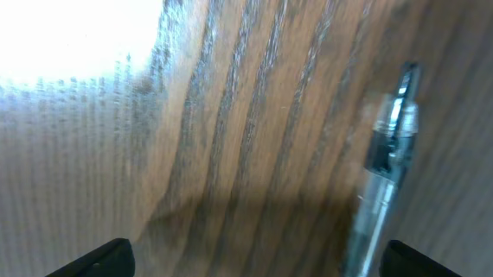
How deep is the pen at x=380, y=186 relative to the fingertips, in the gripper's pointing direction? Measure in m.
0.012 metres.

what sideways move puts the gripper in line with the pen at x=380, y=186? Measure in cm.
Right by 4.4 centimetres.

